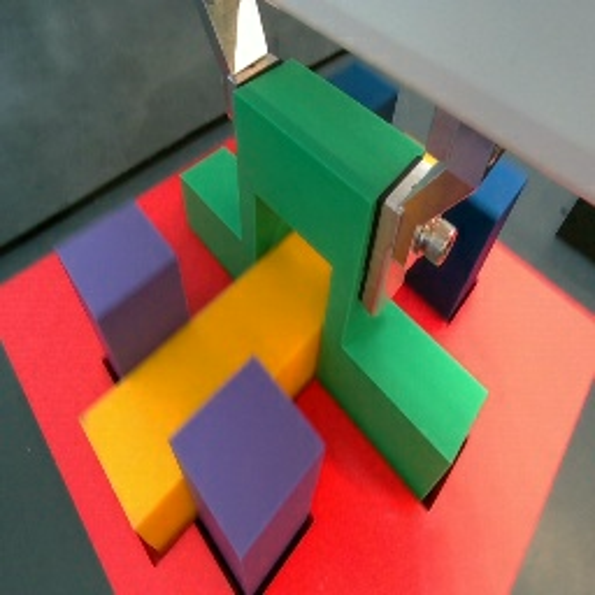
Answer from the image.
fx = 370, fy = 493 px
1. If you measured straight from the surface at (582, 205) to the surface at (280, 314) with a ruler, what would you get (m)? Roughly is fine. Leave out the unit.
0.27
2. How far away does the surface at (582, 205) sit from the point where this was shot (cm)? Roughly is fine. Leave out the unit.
28
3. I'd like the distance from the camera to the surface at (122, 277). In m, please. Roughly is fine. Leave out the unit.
0.12
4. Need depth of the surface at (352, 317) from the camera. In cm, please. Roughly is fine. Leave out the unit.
15
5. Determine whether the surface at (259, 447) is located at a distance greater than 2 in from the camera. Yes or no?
yes
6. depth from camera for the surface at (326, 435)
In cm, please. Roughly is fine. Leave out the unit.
16
